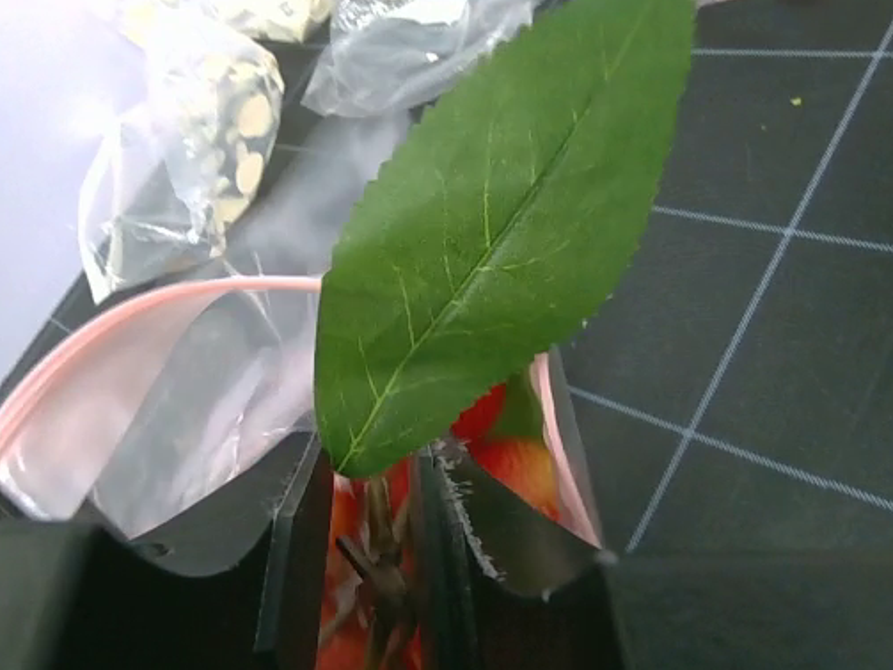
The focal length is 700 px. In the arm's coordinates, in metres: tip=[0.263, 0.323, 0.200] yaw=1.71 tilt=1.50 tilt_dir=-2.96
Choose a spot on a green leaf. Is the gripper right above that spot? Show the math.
Green leaf: pixel (494, 233)
Where the gripper would land: (601, 623)
Gap right in the image ≈ 0.050 m, after correcting for the viewing angle (in raw pixels, the point is left of the landing spot)
Gap up in the image ≈ -0.011 m, after correcting for the viewing angle (in raw pixels, the point is above the landing spot)
Image right, in the arm's axes = (cos(yaw), sin(yaw)) = (cos(1.71), sin(1.71)) = (-0.139, 0.990)
Image up, in the arm's axes = (-sin(yaw), cos(yaw)) = (-0.990, -0.139)
Move = gap right × image right + gap up × image up = 0.050 × (-0.139, 0.990) + (-0.011) × (-0.990, -0.139) = (0.004, 0.051) m
Target = tip + move = (0.263, 0.323) + (0.004, 0.051) = (0.267, 0.374) m
Length of the move = √(0.004² + 0.051²) = 0.051 m
Lined up (within 0.02 m)? 0.051 ≥ 0.02, so no
